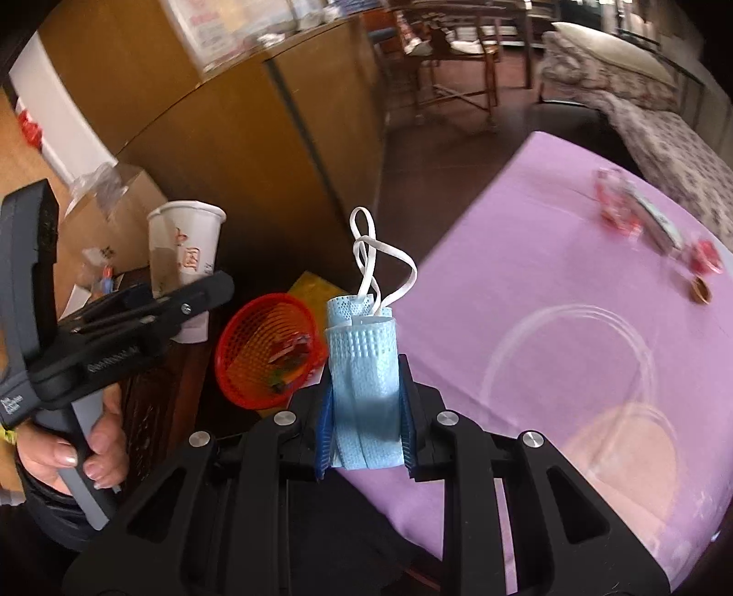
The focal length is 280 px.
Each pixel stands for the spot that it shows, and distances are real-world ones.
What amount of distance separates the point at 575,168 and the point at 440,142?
1.072 meters

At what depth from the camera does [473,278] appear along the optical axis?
0.768ft

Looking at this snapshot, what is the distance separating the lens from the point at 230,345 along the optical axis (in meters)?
0.488

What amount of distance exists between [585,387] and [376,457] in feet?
0.573

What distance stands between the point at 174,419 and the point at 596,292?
83.1 centimetres

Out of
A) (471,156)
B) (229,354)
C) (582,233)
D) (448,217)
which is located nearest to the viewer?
(582,233)

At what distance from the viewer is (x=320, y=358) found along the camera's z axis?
413 mm

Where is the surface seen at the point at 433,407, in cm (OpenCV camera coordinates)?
(2.2, 3.8, 8.6)

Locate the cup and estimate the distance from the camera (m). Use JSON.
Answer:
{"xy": [188, 256], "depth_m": 0.132}

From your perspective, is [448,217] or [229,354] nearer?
[229,354]

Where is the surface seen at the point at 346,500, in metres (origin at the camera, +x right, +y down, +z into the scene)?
(-0.016, 0.152, 0.166)

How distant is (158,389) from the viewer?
506 millimetres

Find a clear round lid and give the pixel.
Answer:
[572,357]

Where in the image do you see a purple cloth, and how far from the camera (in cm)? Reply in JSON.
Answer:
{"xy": [549, 298], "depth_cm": 20.3}

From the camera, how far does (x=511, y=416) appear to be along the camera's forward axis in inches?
6.64

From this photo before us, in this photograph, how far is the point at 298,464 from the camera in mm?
63

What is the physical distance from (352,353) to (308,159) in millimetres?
520

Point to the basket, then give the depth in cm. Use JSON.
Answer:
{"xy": [265, 353], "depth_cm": 55.6}

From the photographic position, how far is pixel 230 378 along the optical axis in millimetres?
458

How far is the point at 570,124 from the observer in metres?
1.060

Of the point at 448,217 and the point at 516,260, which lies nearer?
the point at 516,260

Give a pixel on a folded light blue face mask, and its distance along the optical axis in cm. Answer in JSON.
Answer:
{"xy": [364, 362], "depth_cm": 9.7}
